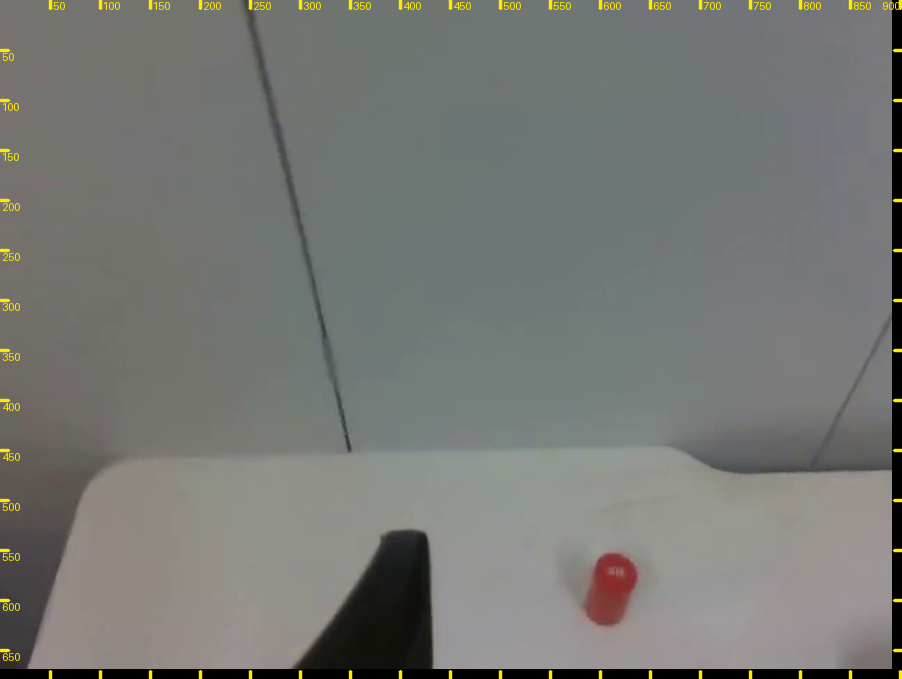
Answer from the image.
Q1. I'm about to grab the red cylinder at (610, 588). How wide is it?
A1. Roughly 2.7 centimeters.

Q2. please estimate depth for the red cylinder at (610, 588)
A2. Roughly 57.5 centimeters.

